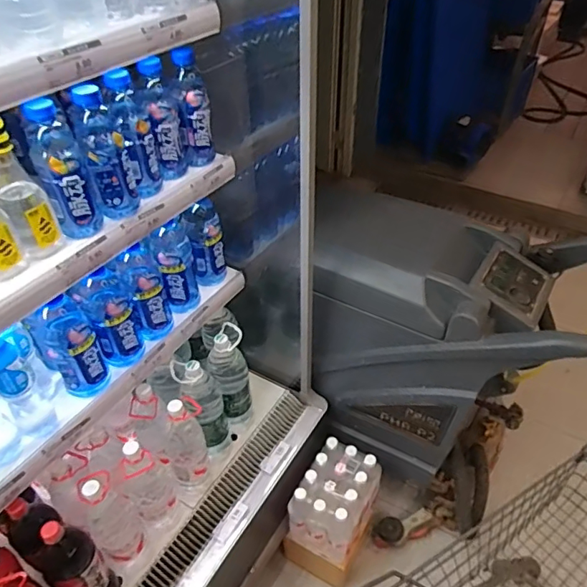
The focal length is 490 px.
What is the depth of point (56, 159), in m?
0.74
